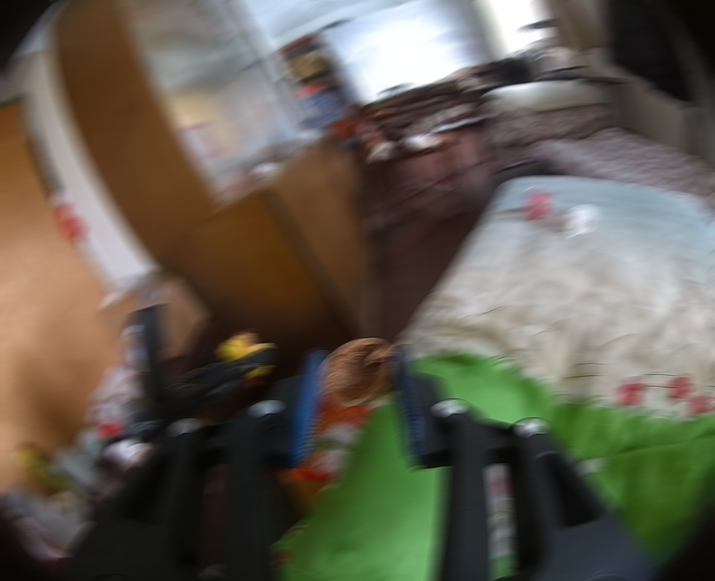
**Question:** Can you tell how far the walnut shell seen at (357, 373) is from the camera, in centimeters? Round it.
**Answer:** 12 centimeters.

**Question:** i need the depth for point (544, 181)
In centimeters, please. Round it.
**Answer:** 44 centimeters.

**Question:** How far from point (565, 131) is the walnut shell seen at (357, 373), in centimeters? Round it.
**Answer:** 164 centimeters.

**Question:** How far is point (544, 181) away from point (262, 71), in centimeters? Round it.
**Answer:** 148 centimeters.

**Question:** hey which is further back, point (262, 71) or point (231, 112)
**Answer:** Point (262, 71).

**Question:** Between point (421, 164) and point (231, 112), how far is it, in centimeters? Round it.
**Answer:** 205 centimeters.

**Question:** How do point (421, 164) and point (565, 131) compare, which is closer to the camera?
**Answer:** Point (565, 131).

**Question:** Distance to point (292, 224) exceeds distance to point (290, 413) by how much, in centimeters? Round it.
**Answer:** 60 centimeters.

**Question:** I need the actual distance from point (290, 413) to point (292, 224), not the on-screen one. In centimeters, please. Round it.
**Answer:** 65 centimeters.

